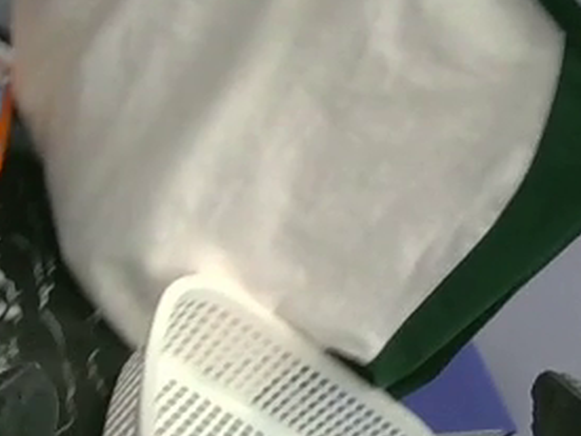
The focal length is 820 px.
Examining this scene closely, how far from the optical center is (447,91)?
566mm

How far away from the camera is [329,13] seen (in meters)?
0.547

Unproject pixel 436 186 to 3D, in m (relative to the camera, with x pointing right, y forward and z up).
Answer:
(0.108, 0.603, 0.023)

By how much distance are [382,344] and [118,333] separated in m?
0.209

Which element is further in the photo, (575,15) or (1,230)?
(1,230)

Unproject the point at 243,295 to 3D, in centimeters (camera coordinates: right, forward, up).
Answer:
(-3.7, 65.5, -6.3)

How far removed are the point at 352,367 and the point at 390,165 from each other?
0.199 meters

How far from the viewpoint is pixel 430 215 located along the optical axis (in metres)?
0.614

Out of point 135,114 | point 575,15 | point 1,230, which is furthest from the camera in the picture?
point 1,230

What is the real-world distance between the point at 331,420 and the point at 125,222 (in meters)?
0.264

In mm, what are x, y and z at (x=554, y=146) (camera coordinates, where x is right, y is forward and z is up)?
(186, 576, 50)

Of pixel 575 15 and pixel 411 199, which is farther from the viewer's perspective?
pixel 411 199

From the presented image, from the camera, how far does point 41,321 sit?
60.1cm

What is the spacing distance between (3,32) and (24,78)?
7.51 inches

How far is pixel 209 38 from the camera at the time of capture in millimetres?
560

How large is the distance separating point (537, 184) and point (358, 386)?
24.2 cm

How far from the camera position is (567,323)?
100.7 cm

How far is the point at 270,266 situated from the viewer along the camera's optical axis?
0.656 metres

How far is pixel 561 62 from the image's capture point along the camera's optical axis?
0.550 metres

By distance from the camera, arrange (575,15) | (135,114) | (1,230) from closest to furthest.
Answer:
(575,15)
(135,114)
(1,230)

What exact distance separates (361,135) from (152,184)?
0.505 feet

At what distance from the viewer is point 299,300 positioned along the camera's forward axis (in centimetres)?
66.6
